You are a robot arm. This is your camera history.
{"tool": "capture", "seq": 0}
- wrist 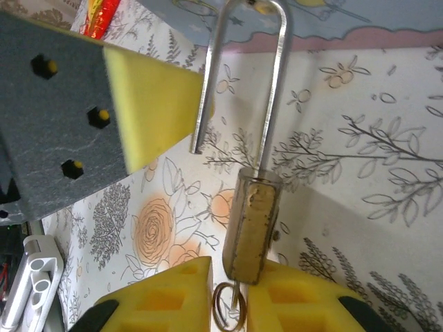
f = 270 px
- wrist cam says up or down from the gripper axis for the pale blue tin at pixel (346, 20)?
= up
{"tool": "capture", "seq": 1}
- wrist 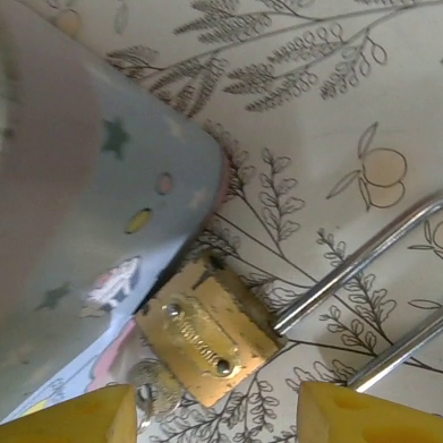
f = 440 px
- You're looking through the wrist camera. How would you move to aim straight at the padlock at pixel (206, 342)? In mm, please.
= left: 2 and up: 5
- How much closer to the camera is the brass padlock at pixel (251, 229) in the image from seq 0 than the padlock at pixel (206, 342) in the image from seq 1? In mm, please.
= 33
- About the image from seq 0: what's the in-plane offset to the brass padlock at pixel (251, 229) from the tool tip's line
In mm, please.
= right: 6 and up: 26
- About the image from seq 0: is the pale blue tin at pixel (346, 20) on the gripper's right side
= Yep.
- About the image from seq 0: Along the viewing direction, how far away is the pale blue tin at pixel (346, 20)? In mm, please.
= 86
